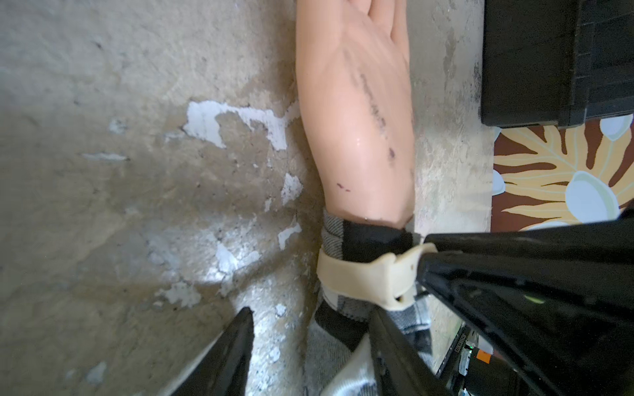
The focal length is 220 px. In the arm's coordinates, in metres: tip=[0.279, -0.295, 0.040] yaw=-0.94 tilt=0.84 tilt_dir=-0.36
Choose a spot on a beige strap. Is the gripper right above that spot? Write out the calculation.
Beige strap: pixel (379, 282)
Going straight down, the gripper lands at: (277, 296)
Error right in the image ≈ 0.017 m
Error up in the image ≈ 0.017 m
Image right, in the arm's axes = (cos(yaw), sin(yaw)) = (cos(-0.94), sin(-0.94)) = (0.590, -0.808)
Image up, in the arm's axes = (-sin(yaw), cos(yaw)) = (0.808, 0.590)
Move = error right × image right + error up × image up = 0.017 × (0.590, -0.808) + 0.017 × (0.808, 0.590) = (0.024, -0.004) m
Goal = tip + move = (0.279, -0.295) + (0.024, -0.004) = (0.303, -0.299) m
Distance to move = √(0.024² + (-0.004)²) = 0.024 m
Lined up (within 0.02 m)? 0.024 ≥ 0.02, so no
